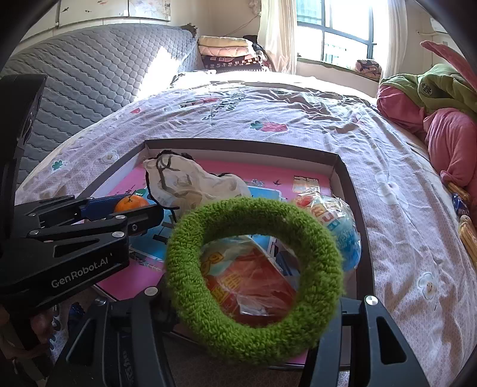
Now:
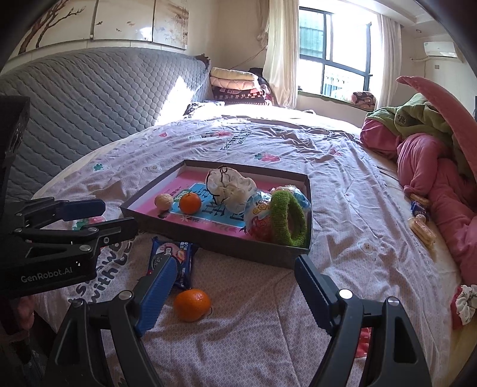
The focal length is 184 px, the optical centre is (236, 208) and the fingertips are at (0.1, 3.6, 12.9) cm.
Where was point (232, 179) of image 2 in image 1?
[190, 181]
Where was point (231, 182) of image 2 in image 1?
[190, 185]
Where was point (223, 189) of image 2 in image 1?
[180, 200]
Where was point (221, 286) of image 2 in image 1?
out of view
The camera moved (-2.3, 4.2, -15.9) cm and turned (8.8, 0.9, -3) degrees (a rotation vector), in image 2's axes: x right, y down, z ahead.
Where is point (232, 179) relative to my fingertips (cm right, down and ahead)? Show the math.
Same point in image 1: (190, 181)
Lens distortion: small
Corrected for the turn = (190, 181) rotated by (-8.8, -0.9, 3) degrees = (188, 207)
Parallax in x = 188 - 232 = -44 px
Pixels from centre = 188 - 236 = -48 px
Depth = (focal length * move right - pixels from centre * move ahead) / parallax = (184 * (-2.3) - (-48) * (-15.9)) / (-44) = (-423.2 - 763.2) / (-44) = -1186.4 / (-44) = 27.0 cm
Right of the camera = (x - centre x) * depth / focal length = (232 - 236) * 27.0 / 184 = -0.6 cm
Down from the camera = (y - centre y) * depth / focal length = (179 - 208) * 27.0 / 184 = -4.3 cm
From the fingertips = (right, down, depth) - fingertips = (-0.6, -4.3, 27.0) - (0.1, 3.6, 12.9) = (-0.7, -7.9, 14.1) cm
Would closing now pinch that exact spot? no
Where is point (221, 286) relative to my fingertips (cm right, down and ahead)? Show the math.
Same point in image 1: out of view, so can't triangulate
Depth by eye ~ 20.0 cm
Right of the camera ~ -1.7 cm
Down from the camera ~ 9.1 cm
From the fingertips = (right, down, depth) - fingertips = (-1.7, 9.1, 20.0) - (0.1, 3.6, 12.9) = (-1.8, 5.5, 7.1) cm
Would closing now pinch that exact spot? no
